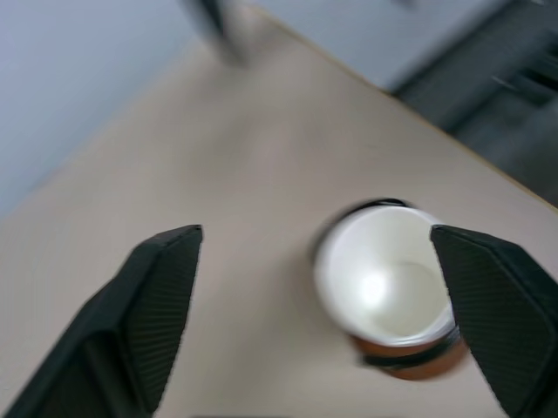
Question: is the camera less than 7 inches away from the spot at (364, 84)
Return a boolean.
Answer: False

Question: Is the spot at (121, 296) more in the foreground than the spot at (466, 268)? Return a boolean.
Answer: True

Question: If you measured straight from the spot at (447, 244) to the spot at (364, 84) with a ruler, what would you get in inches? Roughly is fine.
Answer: 13 inches.

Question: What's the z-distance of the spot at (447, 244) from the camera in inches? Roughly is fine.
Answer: 4 inches.

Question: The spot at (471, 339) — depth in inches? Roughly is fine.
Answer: 3 inches.

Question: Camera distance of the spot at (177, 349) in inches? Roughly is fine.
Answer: 3 inches.

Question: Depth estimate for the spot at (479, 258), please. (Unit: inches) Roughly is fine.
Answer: 3 inches.

